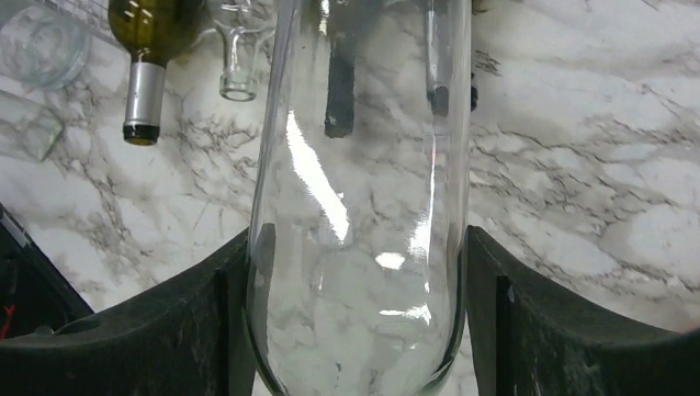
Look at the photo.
Work out how far the point at column 413, row 161 is from the camera's viewpoint. Round it.
Answer: 12 centimeters
Work out how far the point at column 685, row 193 is from the camera's viewpoint. Round it.
Answer: 30 centimeters
Work out how far the point at column 640, row 3 is from the camera's viewpoint. Round it.
Answer: 33 centimeters
Work out how far the point at column 144, row 75 is from the camera's viewpoint. Round it.
Answer: 42 centimeters
Work out how far the point at column 579, row 66 is from the camera's viewpoint. Round it.
Answer: 34 centimeters
